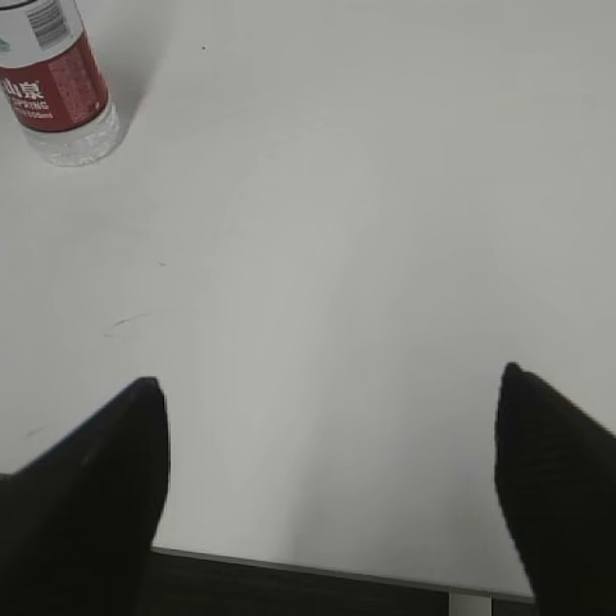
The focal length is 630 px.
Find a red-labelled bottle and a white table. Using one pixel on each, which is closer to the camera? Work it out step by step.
Red-labelled bottle: at (46, 77), depth ≈ 37.9 cm
White table: at (411, 204), depth ≈ 42.7 cm
Compare the depths: 37.9 < 42.7
Closer: red-labelled bottle
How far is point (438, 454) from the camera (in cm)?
33.4
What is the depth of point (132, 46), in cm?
52.1
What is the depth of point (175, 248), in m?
0.406
